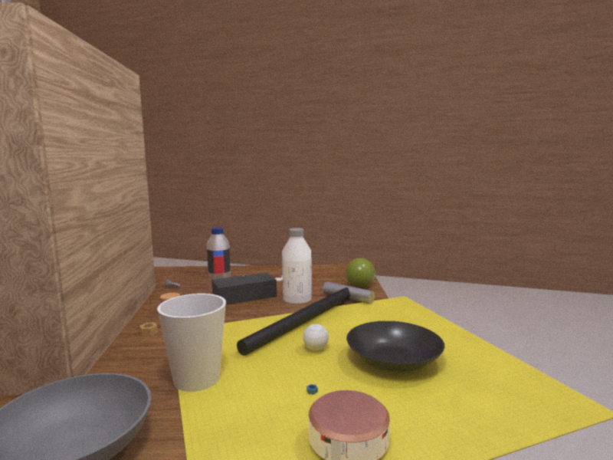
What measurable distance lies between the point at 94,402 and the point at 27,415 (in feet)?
0.214

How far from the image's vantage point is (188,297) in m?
0.579

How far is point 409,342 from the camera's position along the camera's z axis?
25.35 inches

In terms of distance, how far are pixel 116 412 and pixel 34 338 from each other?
0.152m

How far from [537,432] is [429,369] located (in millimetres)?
154

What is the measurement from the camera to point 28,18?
462 mm

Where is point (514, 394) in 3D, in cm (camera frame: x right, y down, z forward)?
(26.2, 20.7, 52.0)

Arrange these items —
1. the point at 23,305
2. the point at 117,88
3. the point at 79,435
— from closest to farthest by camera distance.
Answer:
the point at 79,435 → the point at 23,305 → the point at 117,88

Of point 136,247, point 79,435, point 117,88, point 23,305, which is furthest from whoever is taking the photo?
point 136,247

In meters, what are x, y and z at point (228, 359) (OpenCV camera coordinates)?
(-0.116, 0.193, 0.616)

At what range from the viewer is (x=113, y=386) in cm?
49.5

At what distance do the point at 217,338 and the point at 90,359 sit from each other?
21.1cm

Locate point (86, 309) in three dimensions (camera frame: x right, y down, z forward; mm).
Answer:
(-313, 113, 585)

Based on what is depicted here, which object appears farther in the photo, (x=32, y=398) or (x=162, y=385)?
(x=162, y=385)

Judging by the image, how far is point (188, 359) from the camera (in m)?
0.518

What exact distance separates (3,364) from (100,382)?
0.459ft

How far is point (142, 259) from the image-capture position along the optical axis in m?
0.855

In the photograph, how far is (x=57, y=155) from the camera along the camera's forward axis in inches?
20.35

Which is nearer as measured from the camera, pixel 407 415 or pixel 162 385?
pixel 407 415

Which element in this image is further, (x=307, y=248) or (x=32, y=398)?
(x=307, y=248)

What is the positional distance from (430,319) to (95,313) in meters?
0.562

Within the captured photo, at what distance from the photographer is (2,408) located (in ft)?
1.418

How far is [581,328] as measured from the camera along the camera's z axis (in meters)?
2.237
